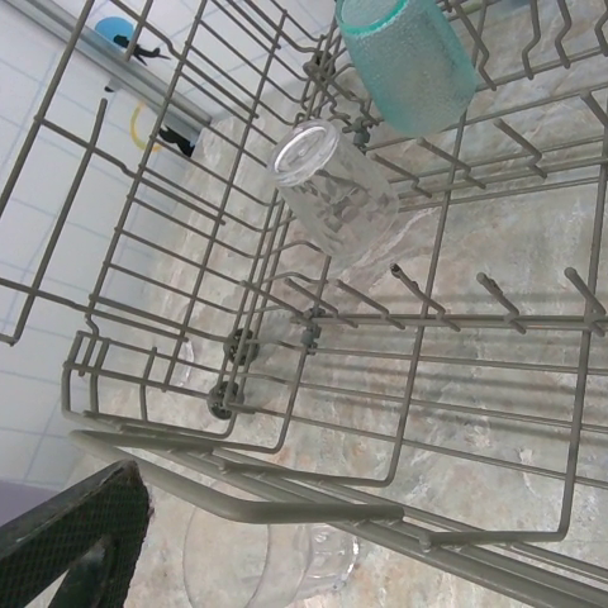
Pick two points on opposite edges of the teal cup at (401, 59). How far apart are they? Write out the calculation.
True span ≈ 6.8 cm
Endpoints: (362, 81), (453, 30)
Span in the image = √((453 − 362)² + (81 − 30)²) = 104 px
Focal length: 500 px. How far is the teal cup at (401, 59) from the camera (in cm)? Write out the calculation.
Depth = focal length × true span / span in the image = 500 × 6.8 / 104 = 32.7 cm
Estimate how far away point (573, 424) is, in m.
0.267
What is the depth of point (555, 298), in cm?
31.9
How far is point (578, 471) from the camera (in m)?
0.275
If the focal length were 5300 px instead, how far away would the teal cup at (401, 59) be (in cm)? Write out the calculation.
Depth = focal length × true span / span in the image = 5300 × 6.8 / 104 = 346.5 cm
